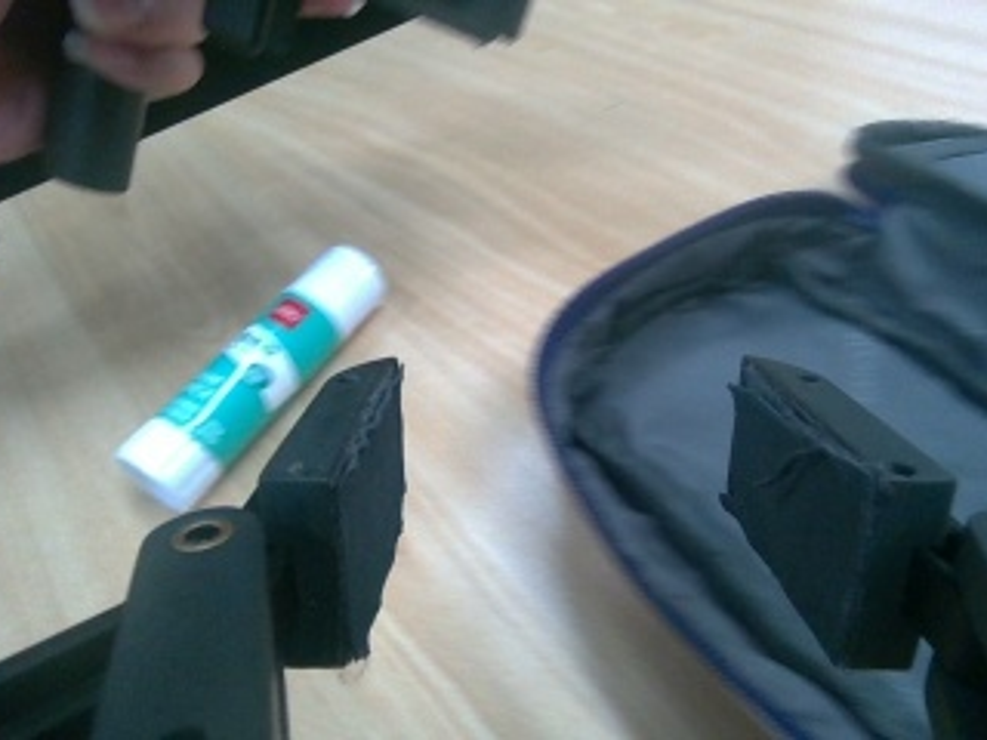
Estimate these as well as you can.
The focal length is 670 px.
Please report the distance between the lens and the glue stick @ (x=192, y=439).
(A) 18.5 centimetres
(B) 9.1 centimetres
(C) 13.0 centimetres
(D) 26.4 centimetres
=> A
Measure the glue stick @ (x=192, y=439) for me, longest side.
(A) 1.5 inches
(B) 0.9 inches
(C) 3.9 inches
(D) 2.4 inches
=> C
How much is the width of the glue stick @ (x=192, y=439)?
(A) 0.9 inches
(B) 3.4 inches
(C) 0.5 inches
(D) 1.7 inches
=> A
